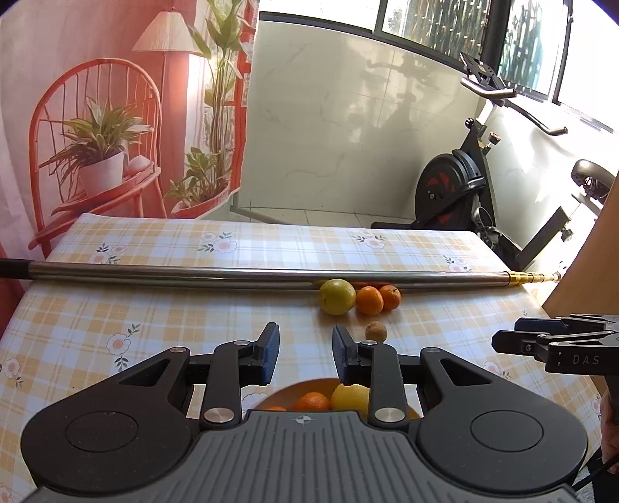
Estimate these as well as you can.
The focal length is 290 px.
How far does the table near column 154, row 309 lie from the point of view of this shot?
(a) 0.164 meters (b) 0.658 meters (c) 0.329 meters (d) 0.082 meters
c
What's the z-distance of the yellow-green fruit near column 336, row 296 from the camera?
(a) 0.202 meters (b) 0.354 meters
b
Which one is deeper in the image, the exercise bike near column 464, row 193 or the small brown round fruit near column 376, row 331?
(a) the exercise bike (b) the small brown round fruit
a
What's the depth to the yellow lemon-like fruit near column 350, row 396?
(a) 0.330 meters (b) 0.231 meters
b
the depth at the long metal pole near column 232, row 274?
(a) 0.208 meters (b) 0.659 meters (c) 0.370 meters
c
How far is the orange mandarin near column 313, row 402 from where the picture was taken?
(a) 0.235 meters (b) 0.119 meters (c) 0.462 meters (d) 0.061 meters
a
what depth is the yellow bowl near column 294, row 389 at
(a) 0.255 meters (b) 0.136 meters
a
